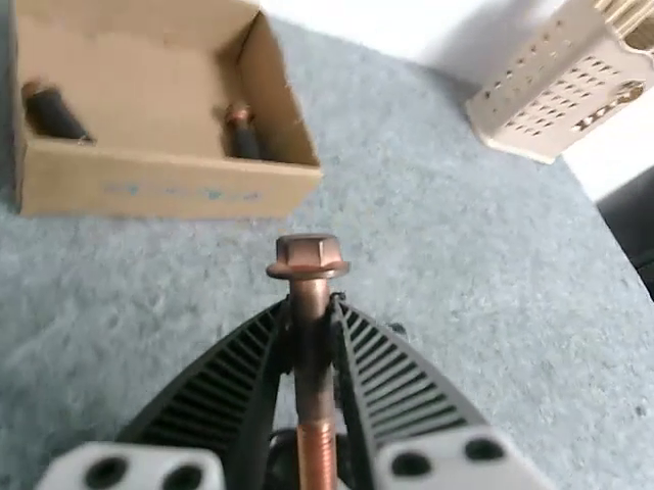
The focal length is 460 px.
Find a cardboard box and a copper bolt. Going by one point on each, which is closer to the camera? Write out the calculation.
Cardboard box: at (146, 70), depth ≈ 31.7 cm
Copper bolt: at (310, 259), depth ≈ 11.2 cm
Comparison: 11.2 < 31.7
Closer to the camera: copper bolt
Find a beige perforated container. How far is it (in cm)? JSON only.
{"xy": [585, 66], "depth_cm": 45.2}
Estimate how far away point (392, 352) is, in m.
0.103
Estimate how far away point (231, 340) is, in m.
0.109
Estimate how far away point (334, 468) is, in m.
0.122
